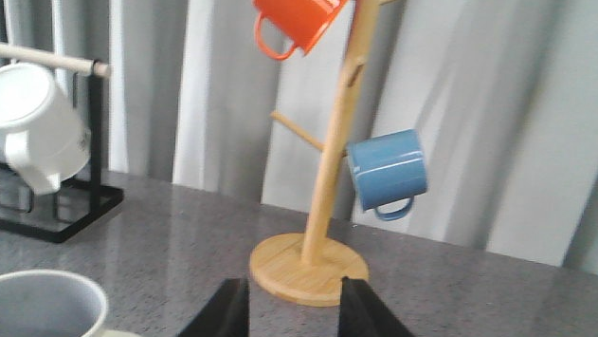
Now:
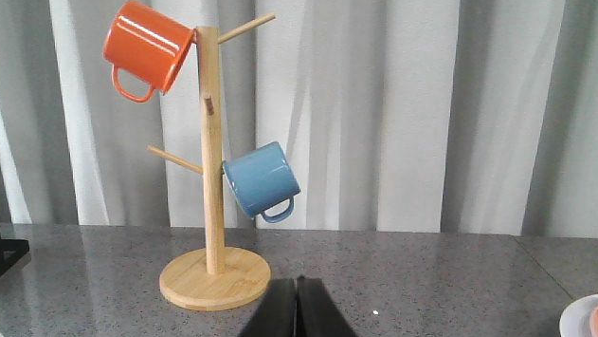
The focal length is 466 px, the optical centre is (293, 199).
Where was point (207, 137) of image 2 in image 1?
[336, 112]
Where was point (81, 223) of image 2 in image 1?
[175, 182]
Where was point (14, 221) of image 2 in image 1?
[111, 168]
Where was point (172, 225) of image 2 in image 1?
[264, 202]
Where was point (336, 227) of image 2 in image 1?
[441, 238]
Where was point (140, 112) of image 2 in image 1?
[258, 74]
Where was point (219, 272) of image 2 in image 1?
[313, 263]
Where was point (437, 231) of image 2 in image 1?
[558, 265]
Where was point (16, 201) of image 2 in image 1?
[117, 148]
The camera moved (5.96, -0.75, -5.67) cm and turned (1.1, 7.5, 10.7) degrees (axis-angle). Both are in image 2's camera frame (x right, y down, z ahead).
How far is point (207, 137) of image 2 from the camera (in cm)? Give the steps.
In image 1: (336, 112)
Lens distortion: small
Without the rotation = (336, 112) rotated by (-1.1, -7.5, -10.7) degrees = (259, 121)
Disparity in x = 259 − 207 = 52 px
Pixels from centre = 259 − 293 = -34 px
Depth = (focal length × move right − pixels from centre × move ahead) ÷ disparity = (466 × 5.96 − (-34) × (-5.67)) ÷ 52 = (2777.36 − 192.78) ÷ 52 = 2584.58 ÷ 52 = 49.7 cm
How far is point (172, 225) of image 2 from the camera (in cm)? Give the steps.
In image 1: (264, 202)
Lens distortion: small
Without the rotation = (264, 202) rotated by (-1.1, -7.5, -10.7) degrees = (204, 222)
Disparity in x = 204 − 172 = 32 px
Pixels from centre = 204 − 293 = -89 px
Depth = (focal length × move right − pixels from centre × move ahead) ÷ disparity = (466 × 5.96 − (-89) × (-5.67)) ÷ 32 = (2777.36 − 504.63) ÷ 32 = 2272.73 ÷ 32 = 71.0 cm
